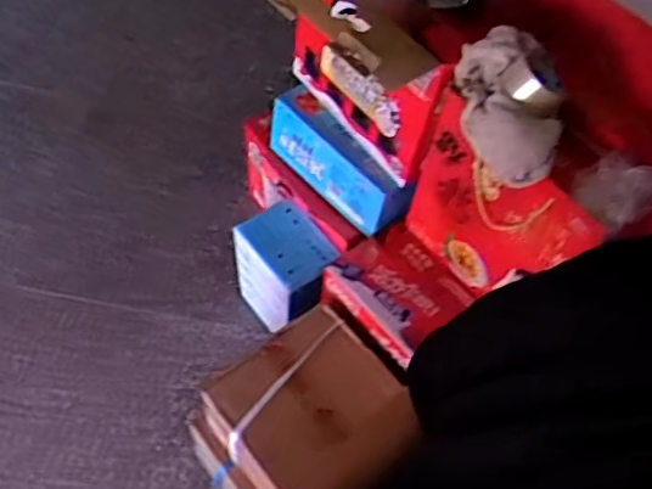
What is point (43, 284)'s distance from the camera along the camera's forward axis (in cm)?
164.4

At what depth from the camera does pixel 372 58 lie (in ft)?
3.388

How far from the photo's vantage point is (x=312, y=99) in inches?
53.86

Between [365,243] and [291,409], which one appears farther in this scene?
[365,243]

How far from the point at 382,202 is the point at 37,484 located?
913 millimetres

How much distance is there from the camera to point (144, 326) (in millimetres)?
1626

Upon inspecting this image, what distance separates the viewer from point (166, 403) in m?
1.520

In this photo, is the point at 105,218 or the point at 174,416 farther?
the point at 105,218

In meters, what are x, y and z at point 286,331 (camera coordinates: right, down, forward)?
(-0.076, 0.167, 1.317)

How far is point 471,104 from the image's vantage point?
1.087 meters

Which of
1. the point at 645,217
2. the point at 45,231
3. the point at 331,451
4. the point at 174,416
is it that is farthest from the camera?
the point at 45,231

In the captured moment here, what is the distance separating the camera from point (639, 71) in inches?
44.11

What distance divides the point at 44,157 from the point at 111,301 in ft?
1.548

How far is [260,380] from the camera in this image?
4.045ft

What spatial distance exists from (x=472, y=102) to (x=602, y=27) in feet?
0.820

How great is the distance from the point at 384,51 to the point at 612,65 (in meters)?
0.383

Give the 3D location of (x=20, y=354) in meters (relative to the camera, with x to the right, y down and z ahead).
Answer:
(-0.695, 0.250, 1.554)

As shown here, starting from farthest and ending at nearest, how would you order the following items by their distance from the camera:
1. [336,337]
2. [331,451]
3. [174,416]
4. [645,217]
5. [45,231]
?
[45,231] → [174,416] → [336,337] → [331,451] → [645,217]

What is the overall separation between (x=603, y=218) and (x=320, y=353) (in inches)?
21.80

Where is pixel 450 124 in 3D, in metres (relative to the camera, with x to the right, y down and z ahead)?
(0.209, -0.201, 1.150)

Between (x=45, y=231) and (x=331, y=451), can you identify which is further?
(x=45, y=231)

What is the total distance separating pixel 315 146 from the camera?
134.8cm

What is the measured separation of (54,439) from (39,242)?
506 mm
